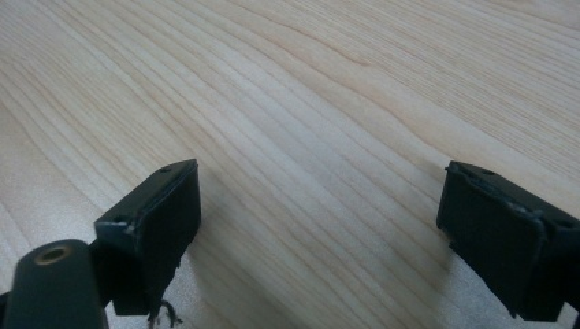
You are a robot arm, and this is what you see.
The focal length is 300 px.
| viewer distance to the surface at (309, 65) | 133 mm. |
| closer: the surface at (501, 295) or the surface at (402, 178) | The surface at (501, 295). |
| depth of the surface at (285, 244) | 97 mm. |
